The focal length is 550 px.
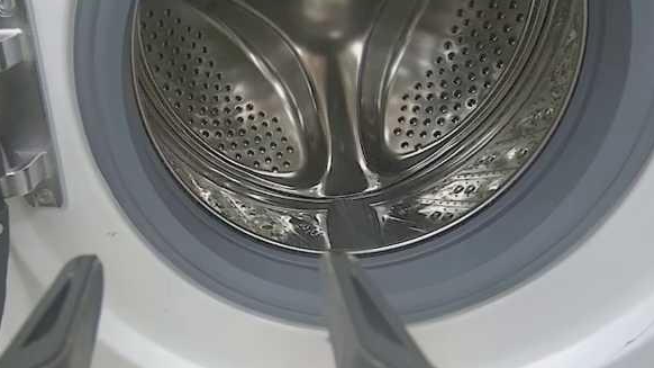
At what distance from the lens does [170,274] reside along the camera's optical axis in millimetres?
385

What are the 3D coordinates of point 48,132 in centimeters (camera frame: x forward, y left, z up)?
(33.1, 17.5, 3.4)

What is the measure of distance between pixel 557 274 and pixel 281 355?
7.88 inches

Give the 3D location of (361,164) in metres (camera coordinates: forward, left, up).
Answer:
(0.766, -0.043, 0.024)

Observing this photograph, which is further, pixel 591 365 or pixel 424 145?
pixel 424 145

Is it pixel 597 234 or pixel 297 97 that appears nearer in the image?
pixel 597 234

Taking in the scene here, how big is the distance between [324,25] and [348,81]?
0.247ft

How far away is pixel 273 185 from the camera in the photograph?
77.5 cm

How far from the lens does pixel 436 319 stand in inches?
16.07

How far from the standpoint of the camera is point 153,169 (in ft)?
1.211

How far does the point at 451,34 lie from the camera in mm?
718

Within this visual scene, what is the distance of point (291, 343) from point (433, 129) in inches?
16.70

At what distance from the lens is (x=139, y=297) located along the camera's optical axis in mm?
391

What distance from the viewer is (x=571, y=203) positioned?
0.371 meters

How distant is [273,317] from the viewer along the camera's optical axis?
40.6cm

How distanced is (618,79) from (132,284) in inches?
13.11

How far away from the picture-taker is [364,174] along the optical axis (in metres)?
0.773

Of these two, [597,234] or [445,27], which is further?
[445,27]

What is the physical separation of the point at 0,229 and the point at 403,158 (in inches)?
21.90

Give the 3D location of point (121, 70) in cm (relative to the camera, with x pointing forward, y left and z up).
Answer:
(32.3, 12.2, 6.9)

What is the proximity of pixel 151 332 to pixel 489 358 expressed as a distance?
0.253 meters
